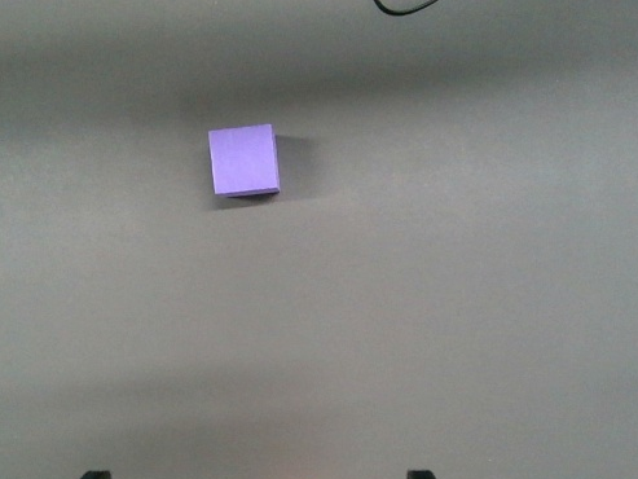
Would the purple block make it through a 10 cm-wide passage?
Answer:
yep
